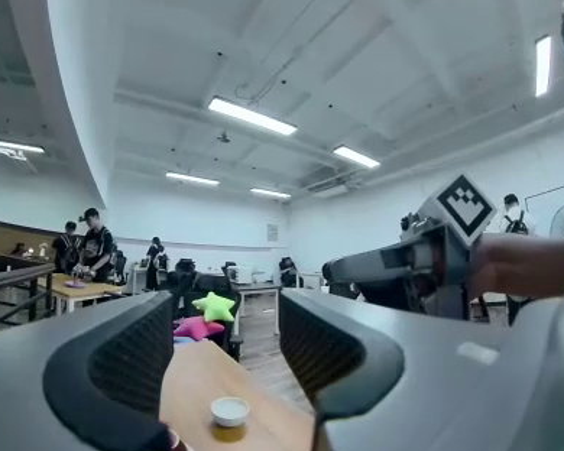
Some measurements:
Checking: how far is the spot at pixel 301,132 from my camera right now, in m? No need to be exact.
It's about 4.40 metres away.
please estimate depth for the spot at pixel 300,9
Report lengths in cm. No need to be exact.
Close to 179 centimetres.
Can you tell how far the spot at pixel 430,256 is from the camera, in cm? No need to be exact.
Its depth is about 21 centimetres.
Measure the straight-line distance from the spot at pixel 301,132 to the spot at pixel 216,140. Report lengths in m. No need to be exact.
1.84 metres or so.
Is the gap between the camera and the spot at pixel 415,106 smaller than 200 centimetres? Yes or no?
no
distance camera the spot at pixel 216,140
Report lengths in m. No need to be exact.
Its depth is about 4.25 metres.
